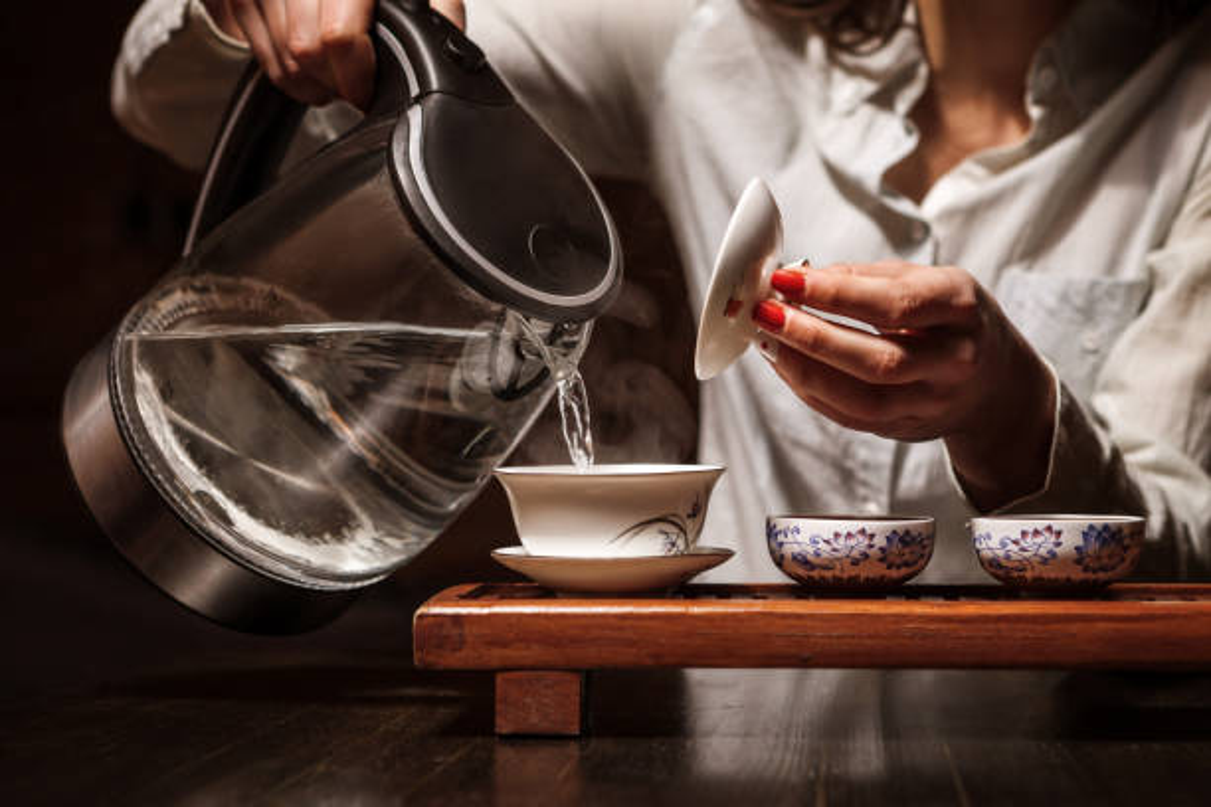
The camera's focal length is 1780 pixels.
The white gaiwan lid located at (x=739, y=279), length end to end, in cm?
Answer:
8.8 centimeters
How far off is the gaiwan saucer located at (x=612, y=570) from whoever took this picture, in cm?
Answer:
77.1 centimeters
Before I go further, how long is the kettle lid located at (x=501, y=192), in cm?
Answer:
13.4 centimeters
What's your best estimate of how long the gaiwan saucer located at (x=612, y=570) is, in cm?
Answer:
10.4 centimeters
Tell me how far into the scene the white gaiwan bowl located at (x=608, y=509) sits, measured from the camera. Report lengths in cm.
Answer:
77.7 centimeters
